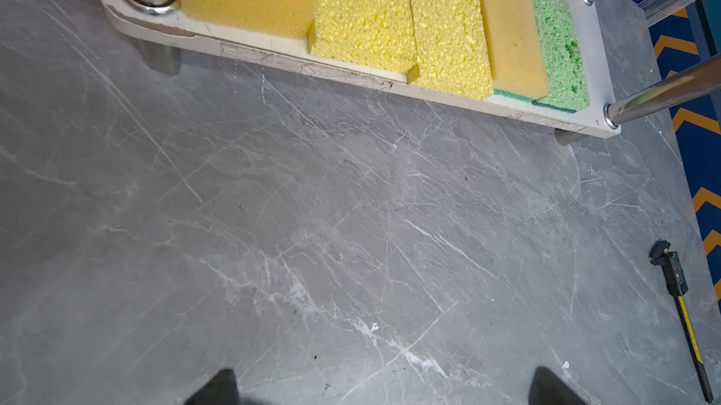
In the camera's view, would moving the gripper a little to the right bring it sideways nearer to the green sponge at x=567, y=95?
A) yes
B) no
A
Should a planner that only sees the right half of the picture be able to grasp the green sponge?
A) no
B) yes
B
